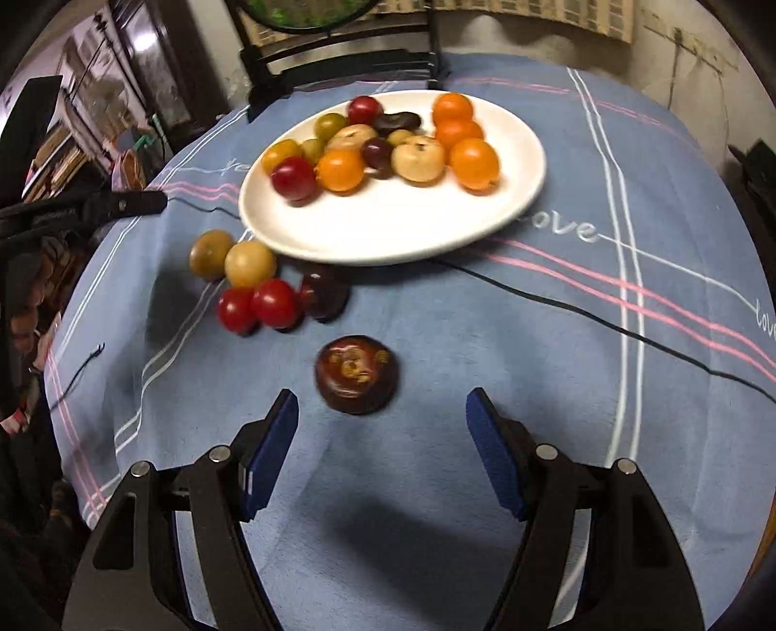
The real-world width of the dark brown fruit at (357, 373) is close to 4.1cm.
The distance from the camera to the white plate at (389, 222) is 20.5cm.
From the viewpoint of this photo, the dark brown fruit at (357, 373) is 14.2cm away.
